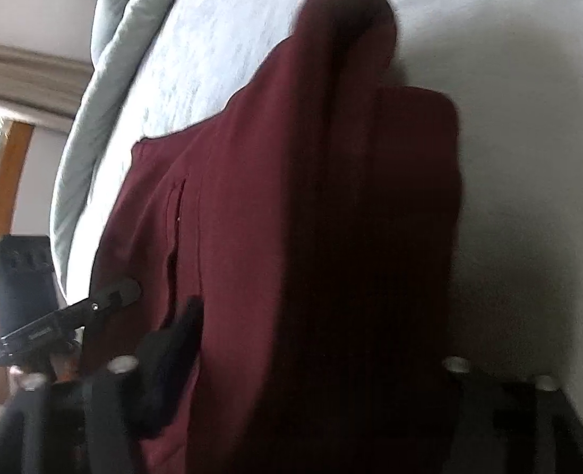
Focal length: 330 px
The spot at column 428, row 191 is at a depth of 11.2 cm.
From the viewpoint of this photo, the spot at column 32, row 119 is 107.1 cm away.
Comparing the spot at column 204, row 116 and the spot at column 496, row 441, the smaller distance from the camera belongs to the spot at column 496, row 441.
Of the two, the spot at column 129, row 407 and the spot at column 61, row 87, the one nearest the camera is the spot at column 129, row 407.
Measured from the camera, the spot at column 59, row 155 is 121.9 cm away.
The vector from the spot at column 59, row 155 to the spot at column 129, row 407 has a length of 162.3 cm.
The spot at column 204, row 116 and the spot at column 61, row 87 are 138.1 cm apart.
